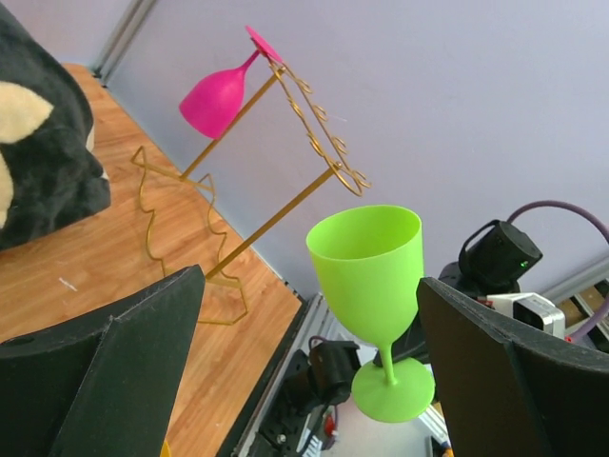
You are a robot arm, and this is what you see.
Judging by eye, the point at (x=185, y=86) is 835 mm from the camera.
From where the picture was taken, the point at (x=7, y=201) is about 327 mm away.
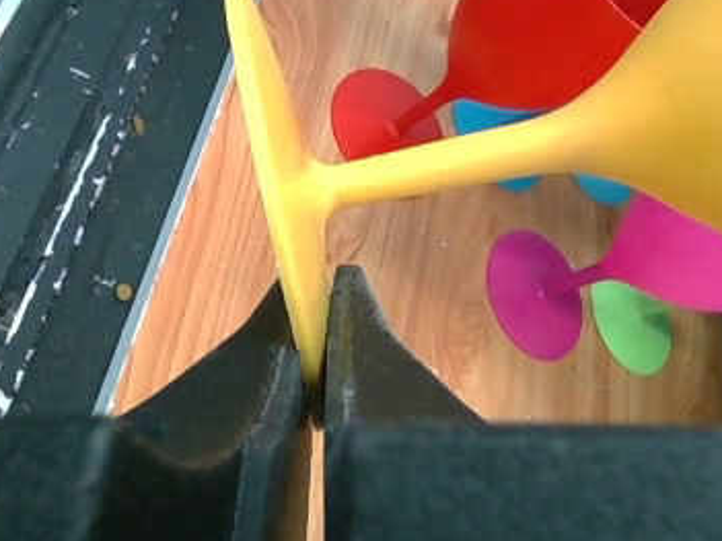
Judging by eye, the point at (x=614, y=83) is 127 mm from the camera.
From where the picture was taken, the point at (x=494, y=99) is about 342 mm away.
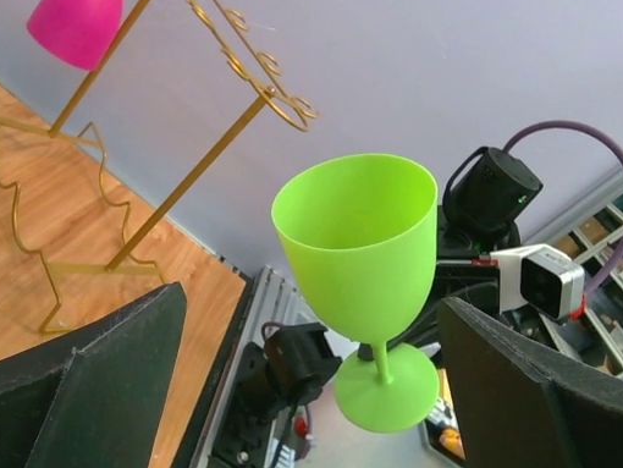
Judging by eye, the point at (x=313, y=263) is 225 mm from the camera.
From where the picture was taken, the point at (x=9, y=374) is about 75 mm away.
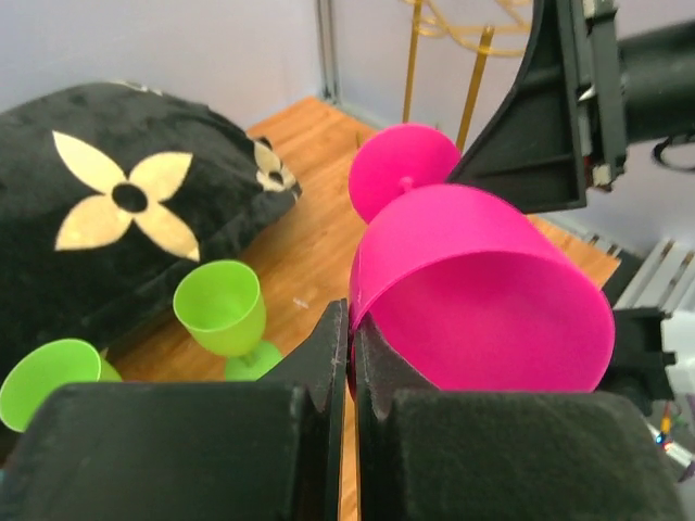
Judging by eye, the point at (x=608, y=160) is 206 mm from the camera.
From where the picture was taken, the point at (x=0, y=126) is about 447 mm away.
